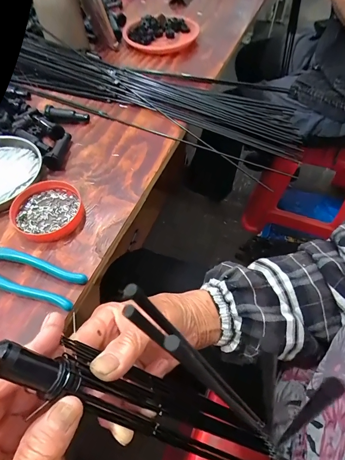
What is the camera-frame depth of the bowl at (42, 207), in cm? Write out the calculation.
Edges: (9, 212), (84, 212)
Real span across the view ~ 9.1 cm
Span in the image = 84 - 9 = 75 px
Focal length ~ 290 px
Distance from the camera = focal length * real span / span in the image = 290 * 9.1 / 75 = 35.2 cm
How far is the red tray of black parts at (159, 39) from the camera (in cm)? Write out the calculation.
Edges: (122, 33), (199, 33)
Real span across the view ~ 16.3 cm
Span in the image = 199 - 122 = 77 px
Distance from the camera = focal length * real span / span in the image = 290 * 16.3 / 77 = 61.4 cm
